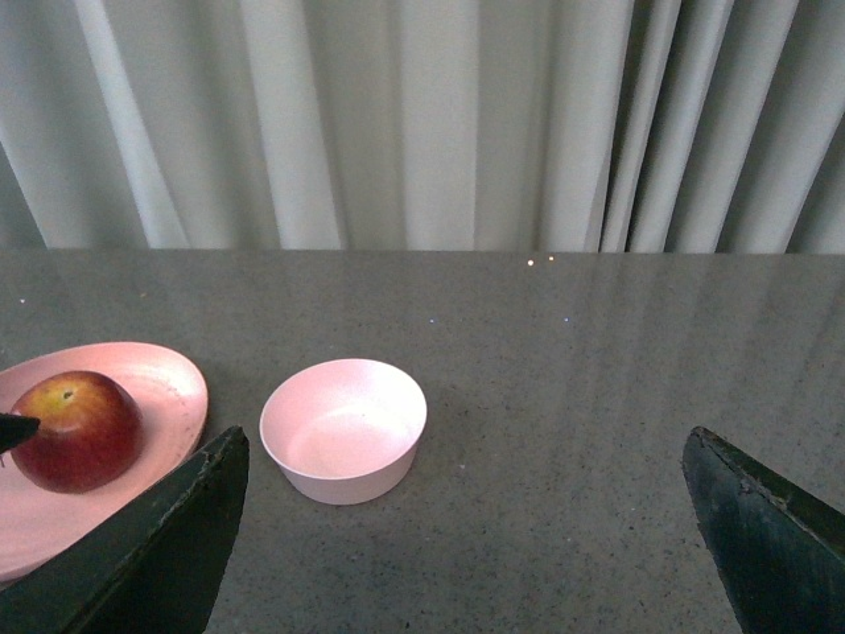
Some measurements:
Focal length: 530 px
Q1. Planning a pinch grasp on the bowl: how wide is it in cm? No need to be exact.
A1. 12 cm

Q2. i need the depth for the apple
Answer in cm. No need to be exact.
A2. 36 cm

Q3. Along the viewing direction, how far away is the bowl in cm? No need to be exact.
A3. 43 cm

